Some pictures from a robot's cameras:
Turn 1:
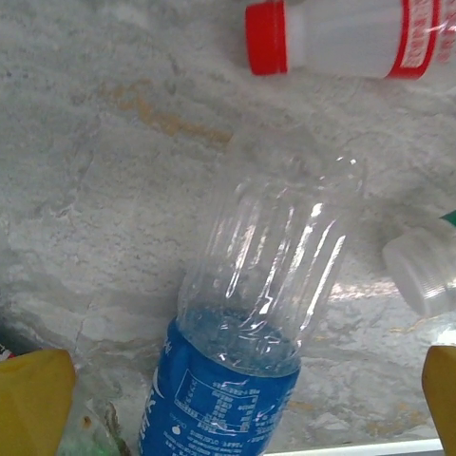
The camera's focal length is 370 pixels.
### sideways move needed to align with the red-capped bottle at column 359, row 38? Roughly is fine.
Right 5 cm.

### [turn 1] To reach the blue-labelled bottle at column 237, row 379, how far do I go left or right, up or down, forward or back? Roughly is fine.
Left 0 cm, down 5 cm, forward 4 cm.

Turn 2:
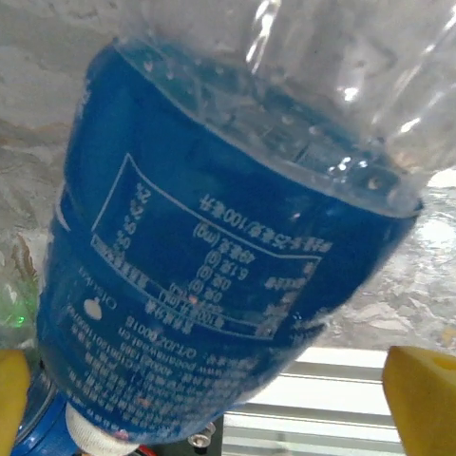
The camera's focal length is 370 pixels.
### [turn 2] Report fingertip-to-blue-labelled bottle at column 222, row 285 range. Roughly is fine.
5 cm.

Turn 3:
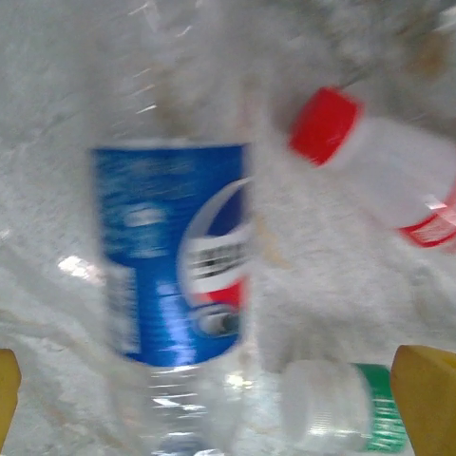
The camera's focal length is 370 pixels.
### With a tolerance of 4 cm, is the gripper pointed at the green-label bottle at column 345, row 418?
No.

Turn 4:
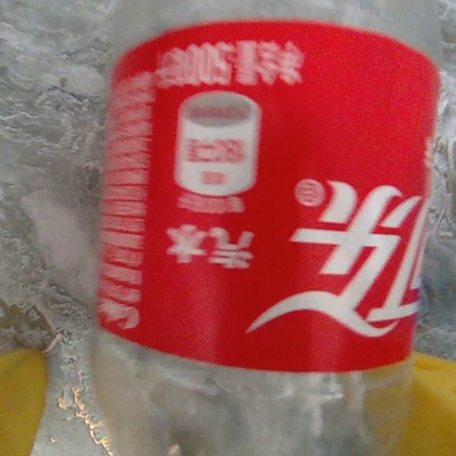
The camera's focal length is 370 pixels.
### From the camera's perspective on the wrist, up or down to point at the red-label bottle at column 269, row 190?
Up.

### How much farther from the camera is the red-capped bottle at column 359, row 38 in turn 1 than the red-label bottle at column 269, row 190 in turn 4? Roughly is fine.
10 cm.

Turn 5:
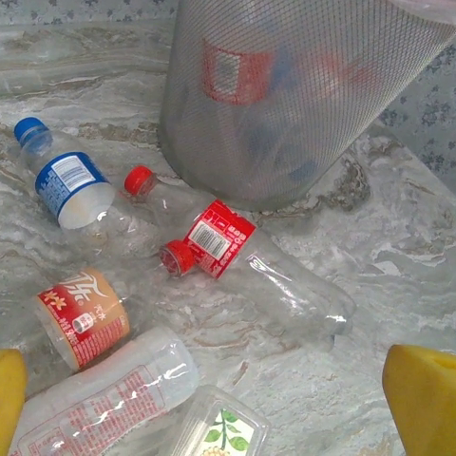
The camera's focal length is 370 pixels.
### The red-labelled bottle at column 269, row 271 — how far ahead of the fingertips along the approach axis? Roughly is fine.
21 cm.

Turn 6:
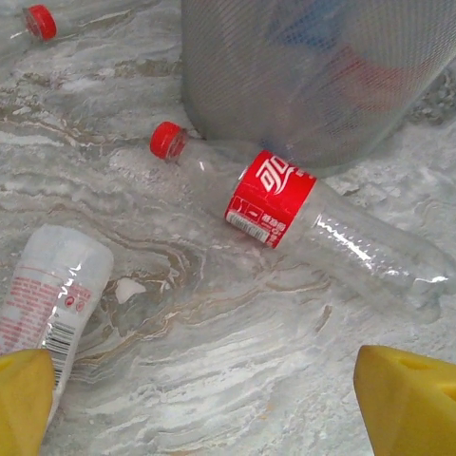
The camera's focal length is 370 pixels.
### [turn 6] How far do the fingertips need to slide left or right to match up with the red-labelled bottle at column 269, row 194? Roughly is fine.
Right 5 cm.

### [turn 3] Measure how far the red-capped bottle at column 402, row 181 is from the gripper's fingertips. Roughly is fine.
11 cm.

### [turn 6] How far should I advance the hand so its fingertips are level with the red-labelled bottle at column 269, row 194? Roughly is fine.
17 cm.

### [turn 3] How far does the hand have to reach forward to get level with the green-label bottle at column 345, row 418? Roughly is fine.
4 cm.

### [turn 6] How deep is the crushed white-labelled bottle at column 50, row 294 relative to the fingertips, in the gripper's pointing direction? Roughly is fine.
11 cm.

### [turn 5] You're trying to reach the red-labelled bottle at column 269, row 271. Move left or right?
Right.

